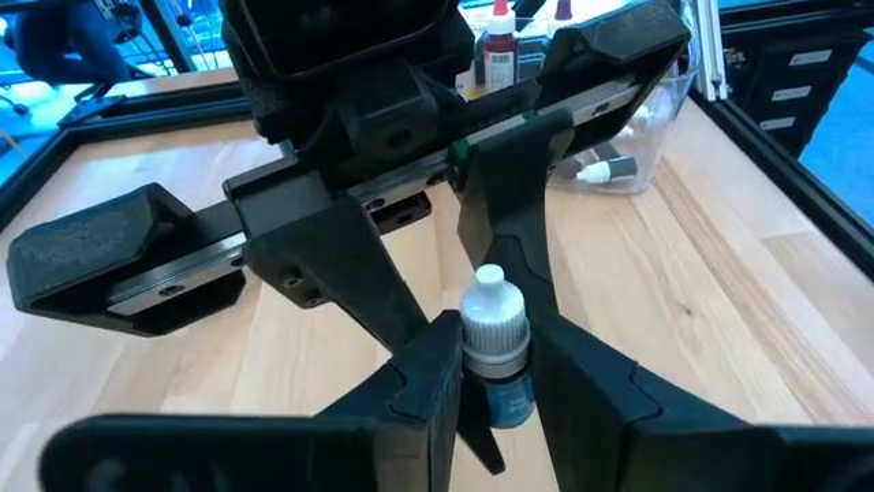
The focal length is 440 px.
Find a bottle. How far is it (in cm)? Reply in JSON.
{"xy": [499, 41], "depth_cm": 41.7}
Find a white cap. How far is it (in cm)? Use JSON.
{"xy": [493, 301], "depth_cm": 9.8}
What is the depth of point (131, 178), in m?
0.478
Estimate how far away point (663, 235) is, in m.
0.340
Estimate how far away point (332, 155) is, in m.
0.122
